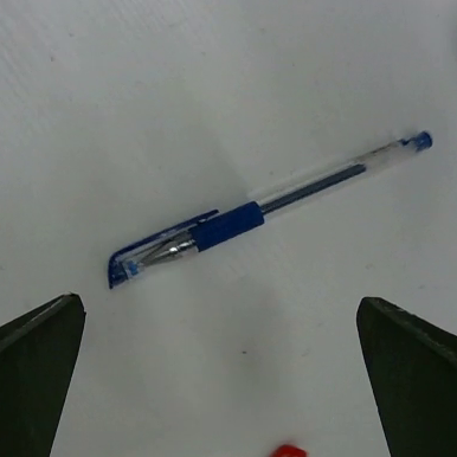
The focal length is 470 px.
- Fingertips to the blue pen at (193,236), what's the distance? Round it.
- About 4 centimetres.
